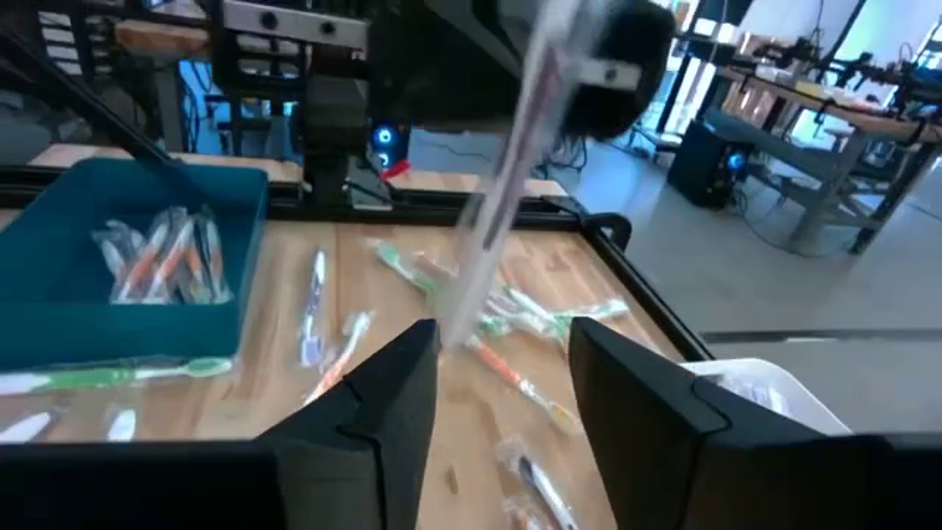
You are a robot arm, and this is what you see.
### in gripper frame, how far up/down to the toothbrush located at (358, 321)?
15.6 centimetres down

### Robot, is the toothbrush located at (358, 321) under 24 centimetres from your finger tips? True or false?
false

